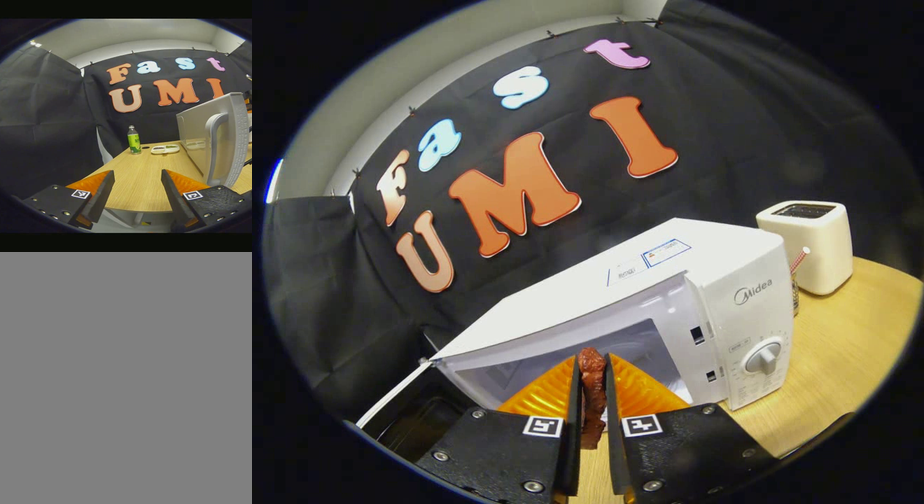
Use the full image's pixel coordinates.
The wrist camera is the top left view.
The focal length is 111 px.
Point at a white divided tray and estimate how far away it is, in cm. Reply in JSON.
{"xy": [165, 150], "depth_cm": 62.0}
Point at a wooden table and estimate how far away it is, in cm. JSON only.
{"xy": [138, 182], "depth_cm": 31.5}
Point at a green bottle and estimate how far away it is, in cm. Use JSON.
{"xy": [134, 140], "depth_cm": 62.4}
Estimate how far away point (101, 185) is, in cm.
10.1
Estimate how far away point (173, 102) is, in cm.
89.2
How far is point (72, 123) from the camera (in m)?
0.829
